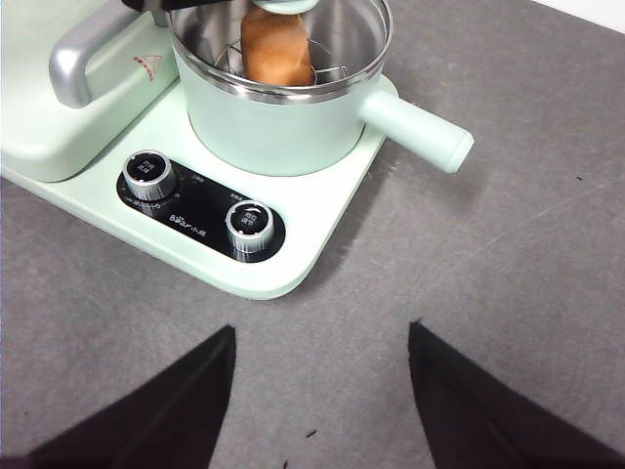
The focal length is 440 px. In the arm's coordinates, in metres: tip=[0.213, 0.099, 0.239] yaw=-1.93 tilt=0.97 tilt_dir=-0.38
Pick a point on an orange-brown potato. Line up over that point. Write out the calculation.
Orange-brown potato: at (277, 48)
Going straight down, the gripper lands at: (304, 457)
Error right in the image ~ -0.030 m
Error up in the image ~ 0.233 m
Image right, in the arm's axes = (cos(yaw), sin(yaw)) = (cos(-1.93), sin(-1.93)) = (-0.352, -0.936)
Image up, in the arm's axes = (-sin(yaw), cos(yaw)) = (0.936, -0.352)
Move = error right * image right + error up * image up = -0.030 * (-0.352, -0.936) + 0.233 * (0.936, -0.352) = (0.229, -0.054) m
Target = tip + move = (0.213, 0.099) + (0.229, -0.054) = (0.442, 0.045) m
Distance to move = sqrt(0.229**2 + (-0.054)**2) = 0.235 m
Already lined up (within 0.02 m)? 0.235 >= 0.02, so no
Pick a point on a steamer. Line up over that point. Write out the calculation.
Steamer: at (283, 128)
Going straight down, the gripper lands at: (304, 457)
Error right in the image ~ -0.024 m
Error up in the image ~ 0.189 m
Image right, in the arm's axes = (cos(yaw), sin(yaw)) = (cos(-1.93), sin(-1.93)) = (-0.352, -0.936)
Image up, in the arm's axes = (-sin(yaw), cos(yaw)) = (0.936, -0.352)
Move = error right * image right + error up * image up = -0.024 * (-0.352, -0.936) + 0.189 * (0.936, -0.352) = (0.185, -0.044) m
Target = tip + move = (0.213, 0.099) + (0.185, -0.044) = (0.398, 0.055) m
Distance to move = sqrt(0.185**2 + (-0.044)**2) = 0.190 m
Already lined up (within 0.02 m)? 0.190 >= 0.02, so no
